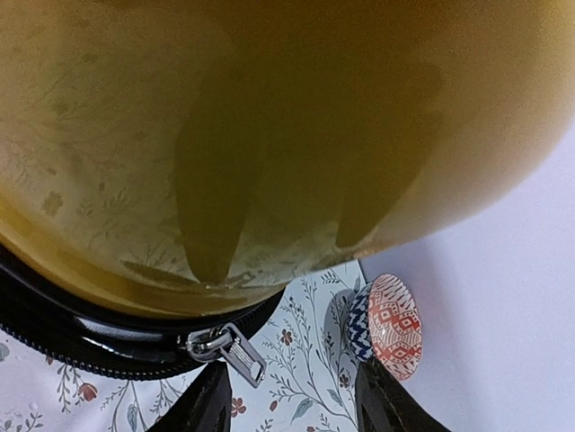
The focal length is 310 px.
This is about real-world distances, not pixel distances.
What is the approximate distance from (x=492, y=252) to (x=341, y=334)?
18.9cm

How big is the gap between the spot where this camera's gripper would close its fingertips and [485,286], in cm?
28.9

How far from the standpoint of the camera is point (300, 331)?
0.276 meters

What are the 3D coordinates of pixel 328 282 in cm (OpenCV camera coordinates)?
(4.4, 7.5, 33.3)

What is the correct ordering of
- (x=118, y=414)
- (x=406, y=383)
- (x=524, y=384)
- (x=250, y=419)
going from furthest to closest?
(x=406, y=383) > (x=524, y=384) > (x=250, y=419) > (x=118, y=414)

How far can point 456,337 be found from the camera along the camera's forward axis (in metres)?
0.302

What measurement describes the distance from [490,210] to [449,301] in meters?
0.114

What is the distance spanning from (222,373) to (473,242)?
0.307 m

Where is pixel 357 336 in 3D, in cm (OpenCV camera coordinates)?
(6.4, 11.4, 26.8)

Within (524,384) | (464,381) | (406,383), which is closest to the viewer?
(524,384)

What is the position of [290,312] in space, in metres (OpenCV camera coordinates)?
(0.002, 0.092, 0.278)

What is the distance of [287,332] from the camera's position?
0.870 feet

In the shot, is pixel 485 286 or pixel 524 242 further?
pixel 485 286

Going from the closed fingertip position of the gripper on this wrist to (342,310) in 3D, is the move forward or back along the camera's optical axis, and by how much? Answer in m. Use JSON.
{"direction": "forward", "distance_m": 0.237}

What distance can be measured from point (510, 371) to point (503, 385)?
0.068 feet

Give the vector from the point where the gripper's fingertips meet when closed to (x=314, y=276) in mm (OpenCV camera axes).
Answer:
(25, 14, 227)

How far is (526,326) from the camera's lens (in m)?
0.247

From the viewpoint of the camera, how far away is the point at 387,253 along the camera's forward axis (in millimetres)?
365

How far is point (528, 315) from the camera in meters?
0.247

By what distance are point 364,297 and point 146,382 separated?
20.4cm

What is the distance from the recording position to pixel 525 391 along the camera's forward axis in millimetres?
236

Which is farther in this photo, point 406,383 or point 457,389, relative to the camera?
point 406,383

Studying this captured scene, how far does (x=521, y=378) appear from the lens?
0.242 metres

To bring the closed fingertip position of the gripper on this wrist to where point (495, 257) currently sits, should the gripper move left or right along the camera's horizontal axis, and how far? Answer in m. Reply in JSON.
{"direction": "right", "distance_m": 0.222}

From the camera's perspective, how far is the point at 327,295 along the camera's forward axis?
0.323 metres

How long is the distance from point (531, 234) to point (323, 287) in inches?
9.27

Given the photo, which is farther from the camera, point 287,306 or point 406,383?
point 406,383
